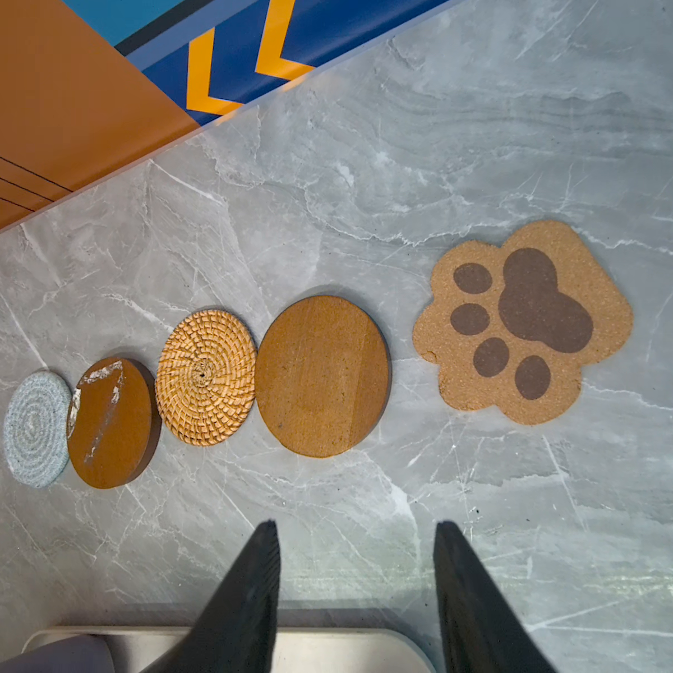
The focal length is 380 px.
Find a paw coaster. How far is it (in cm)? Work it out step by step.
Position in the image: (530, 314)
Edges: (456, 246), (574, 400)
Size in pixels = √((574 - 456)² + (400 - 246)²) = 194 px
Real size ≈ 11.6 cm
Depth = focal length · real size / size in pixels = 380 · 11.6 / 194 = 22.7 cm
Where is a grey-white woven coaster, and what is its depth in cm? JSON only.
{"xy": [33, 431], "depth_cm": 38.4}
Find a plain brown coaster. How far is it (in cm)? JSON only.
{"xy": [321, 358], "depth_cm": 27.8}
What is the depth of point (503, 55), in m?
0.274
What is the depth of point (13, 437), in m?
0.394
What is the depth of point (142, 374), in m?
0.339
